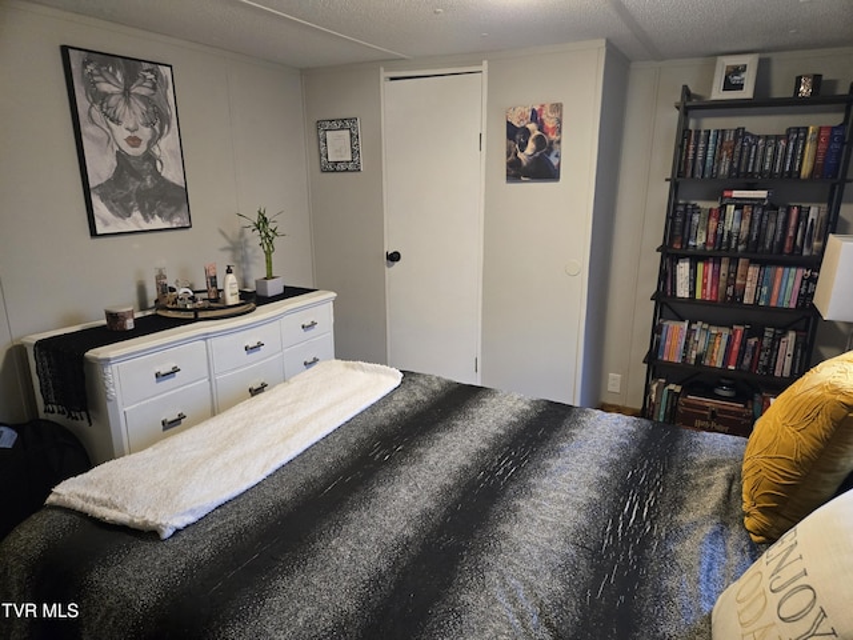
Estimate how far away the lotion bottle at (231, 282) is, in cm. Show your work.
Edges: (229, 264), (232, 305)
Physical span ≈ 21.4 cm
Apparent span = √((232 - 229)² + (305 - 264)²) = 41 px
Focal length ≈ 540 px
Distance from the camera = focal length · physical span / apparent span = 540 · 21.4 / 41 = 281.9 cm
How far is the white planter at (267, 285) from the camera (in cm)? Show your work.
Edges: (255, 287), (284, 287)
Physical span ≈ 16.9 cm
Apparent span = 284 - 255 = 29 px
Distance from the camera = focal length · physical span / apparent span = 540 · 16.9 / 29 = 314.7 cm
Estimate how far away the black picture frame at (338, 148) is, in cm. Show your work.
Edges: (338, 118), (338, 172)
Physical span ≈ 36.3 cm
Apparent span = 172 - 118 = 54 px
Distance from the camera = focal length · physical span / apparent span = 540 · 36.3 / 54 = 363.0 cm
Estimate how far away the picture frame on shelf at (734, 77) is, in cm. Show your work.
Edges: (713, 76), (756, 76)
Physical span ≈ 22.5 cm
Apparent span = 756 - 713 = 43 px
Distance from the camera = focal length · physical span / apparent span = 540 · 22.5 / 43 = 282.6 cm
